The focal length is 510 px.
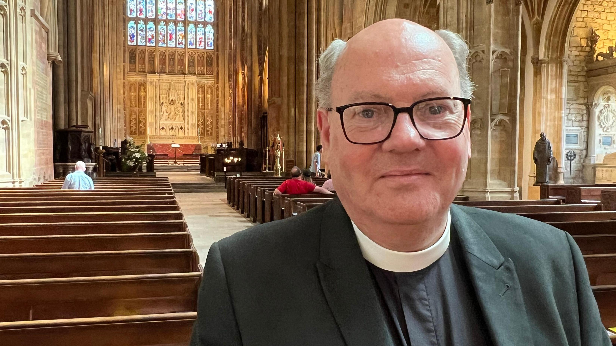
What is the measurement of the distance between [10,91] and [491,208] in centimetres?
774

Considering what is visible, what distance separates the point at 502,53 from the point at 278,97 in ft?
33.7

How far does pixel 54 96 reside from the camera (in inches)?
536

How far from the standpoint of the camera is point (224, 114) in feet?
106

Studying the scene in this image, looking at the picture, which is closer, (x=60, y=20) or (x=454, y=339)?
(x=454, y=339)

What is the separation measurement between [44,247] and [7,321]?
117 centimetres

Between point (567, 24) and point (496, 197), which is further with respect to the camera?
point (567, 24)

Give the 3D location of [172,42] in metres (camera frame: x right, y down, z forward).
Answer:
(-8.70, -8.34, 32.66)

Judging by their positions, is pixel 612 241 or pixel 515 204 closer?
pixel 612 241

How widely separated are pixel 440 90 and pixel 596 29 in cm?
1962

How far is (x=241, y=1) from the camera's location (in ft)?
94.4

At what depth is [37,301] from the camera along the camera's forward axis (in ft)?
8.50

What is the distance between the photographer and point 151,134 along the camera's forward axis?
3173 cm

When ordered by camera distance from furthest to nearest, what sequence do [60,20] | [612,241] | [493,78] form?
[60,20] → [493,78] → [612,241]

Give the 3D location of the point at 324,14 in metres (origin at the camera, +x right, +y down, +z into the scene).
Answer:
(0.57, -5.61, 18.07)

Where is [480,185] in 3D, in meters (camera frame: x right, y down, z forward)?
(2.72, 0.20, 8.03)

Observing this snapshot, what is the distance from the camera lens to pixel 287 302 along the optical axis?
3.08 feet

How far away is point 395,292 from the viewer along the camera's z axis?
3.20ft

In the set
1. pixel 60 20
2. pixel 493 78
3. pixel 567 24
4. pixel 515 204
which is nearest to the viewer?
pixel 515 204

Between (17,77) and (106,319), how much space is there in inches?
318

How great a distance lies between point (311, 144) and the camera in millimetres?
16865

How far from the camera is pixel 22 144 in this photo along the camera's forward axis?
9.11 m

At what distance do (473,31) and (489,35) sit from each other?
290 millimetres
